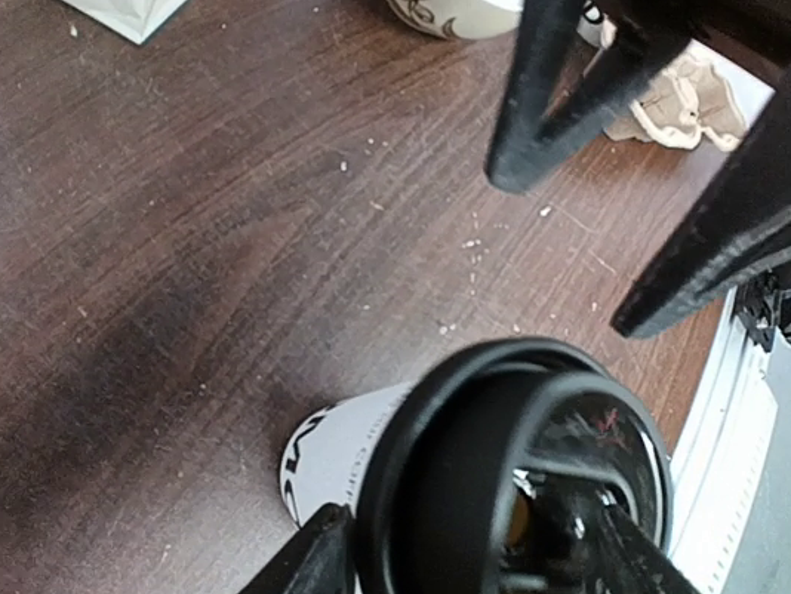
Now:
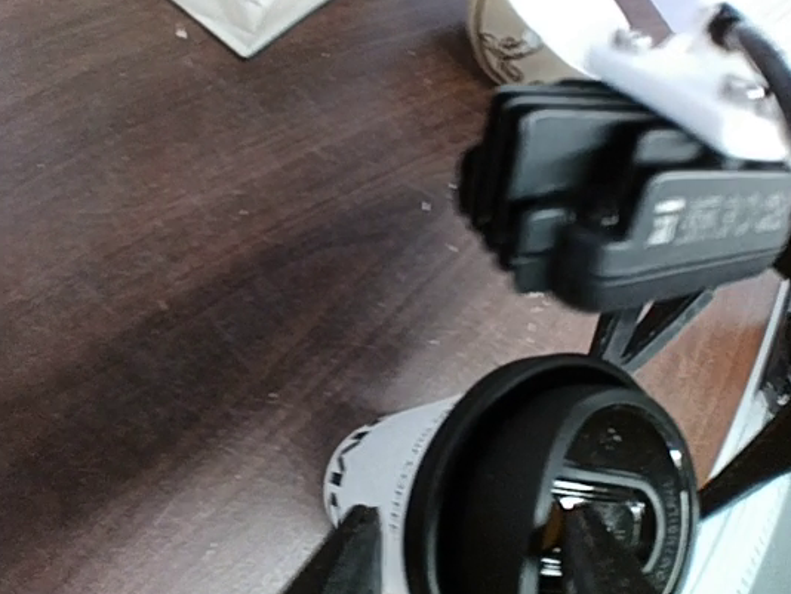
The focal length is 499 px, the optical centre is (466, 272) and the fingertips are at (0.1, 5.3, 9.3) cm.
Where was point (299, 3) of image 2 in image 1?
out of view
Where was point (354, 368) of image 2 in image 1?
[284, 346]
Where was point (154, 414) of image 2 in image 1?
[89, 423]
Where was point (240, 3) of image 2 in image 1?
out of view
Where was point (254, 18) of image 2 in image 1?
[138, 2]
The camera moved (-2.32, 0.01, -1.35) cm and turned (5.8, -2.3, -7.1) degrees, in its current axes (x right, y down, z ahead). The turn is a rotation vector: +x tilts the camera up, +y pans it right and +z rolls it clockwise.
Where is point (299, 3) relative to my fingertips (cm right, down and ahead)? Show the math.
Same point in image 1: out of view, so can't triangulate
Estimated depth ≈ 22.3 cm
Right of the camera ≈ -8.6 cm
Down from the camera ≈ -13.9 cm
From the fingertips = (right, down, depth) - fingertips = (-8.6, -13.9, 22.3) - (0.1, 5.3, 9.3) = (-8.7, -19.2, 13.0) cm
Between the fingers? no
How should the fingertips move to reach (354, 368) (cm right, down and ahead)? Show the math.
Same point in image 1: (284, 346)
Lens distortion: too large to triangulate
Estimated depth ≈ 20.4 cm
Right of the camera = (x - centre x) · depth / focal length = (354 - 466) · 20.4 / 499 = -4.6 cm
Down from the camera = (y - centre y) · depth / focal length = (368 - 272) · 20.4 / 499 = 3.9 cm
From the fingertips = (right, down, depth) - fingertips = (-4.6, 3.9, 20.4) - (0.1, 5.3, 9.3) = (-4.7, -1.4, 11.1) cm
Between the fingers? no
